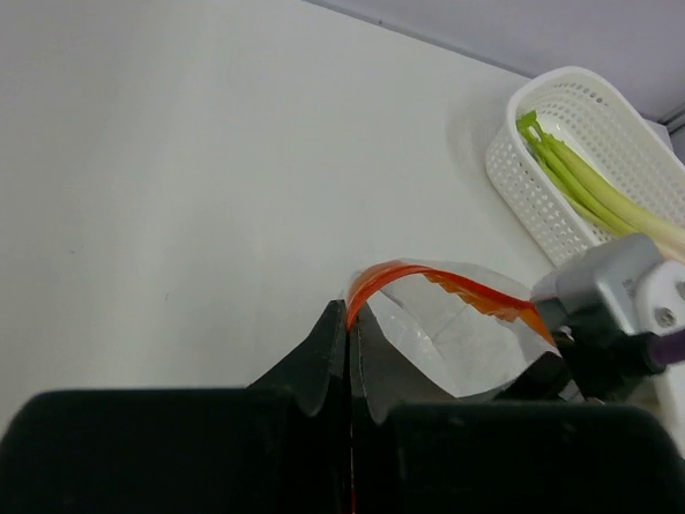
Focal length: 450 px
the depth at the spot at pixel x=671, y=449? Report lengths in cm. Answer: 3.2
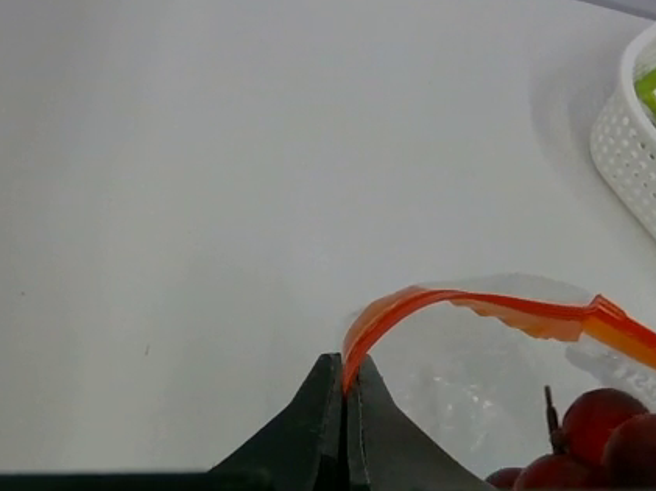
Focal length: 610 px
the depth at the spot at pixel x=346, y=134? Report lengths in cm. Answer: 49.9
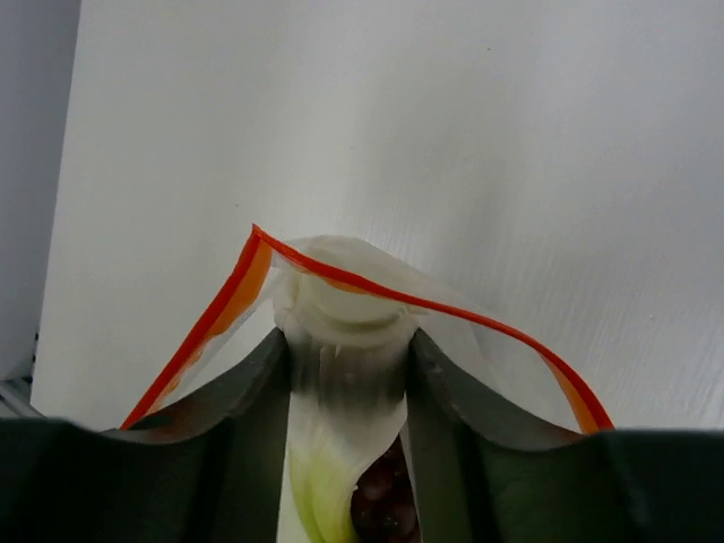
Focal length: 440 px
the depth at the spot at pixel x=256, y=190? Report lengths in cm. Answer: 35.1
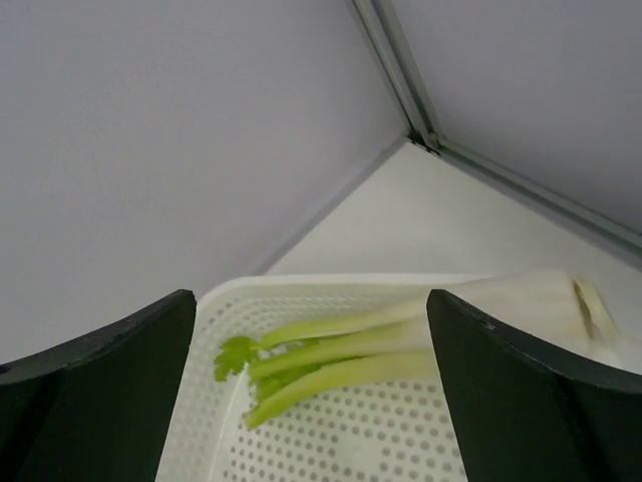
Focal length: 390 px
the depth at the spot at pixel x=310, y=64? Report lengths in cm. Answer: 40.6
